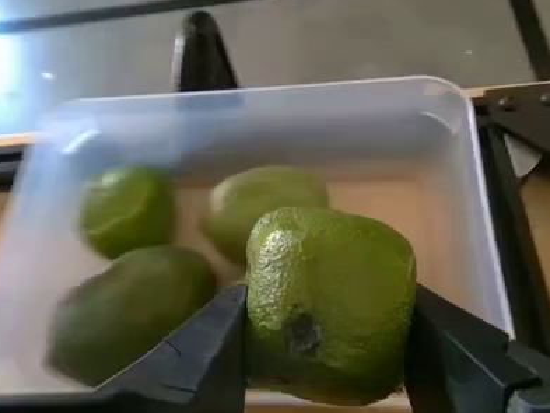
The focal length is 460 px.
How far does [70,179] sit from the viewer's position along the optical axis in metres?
0.216

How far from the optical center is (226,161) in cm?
23.7

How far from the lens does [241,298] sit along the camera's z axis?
92 millimetres

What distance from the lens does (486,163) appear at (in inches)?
8.75

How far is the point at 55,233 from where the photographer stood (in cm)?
20.4

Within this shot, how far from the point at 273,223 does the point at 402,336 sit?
3.5 centimetres

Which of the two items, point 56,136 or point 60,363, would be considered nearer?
point 60,363

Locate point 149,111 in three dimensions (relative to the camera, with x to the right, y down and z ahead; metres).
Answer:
(-0.058, -0.044, 0.214)

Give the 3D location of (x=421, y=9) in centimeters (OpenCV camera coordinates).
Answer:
(48.7, -65.0, 150.6)

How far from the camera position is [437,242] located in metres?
0.214

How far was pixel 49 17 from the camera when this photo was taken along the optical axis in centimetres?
185.9

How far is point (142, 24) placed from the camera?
1732 mm

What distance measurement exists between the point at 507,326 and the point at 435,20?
5.066 ft

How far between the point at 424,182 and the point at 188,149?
12.0 cm

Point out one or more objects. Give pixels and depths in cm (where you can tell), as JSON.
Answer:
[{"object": "lime", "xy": [332, 301], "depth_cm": 8.7}, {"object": "clear basket", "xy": [470, 195]}]

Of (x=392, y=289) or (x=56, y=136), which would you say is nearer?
(x=392, y=289)

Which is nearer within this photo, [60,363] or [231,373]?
[231,373]

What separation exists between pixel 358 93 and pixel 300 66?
1338 millimetres
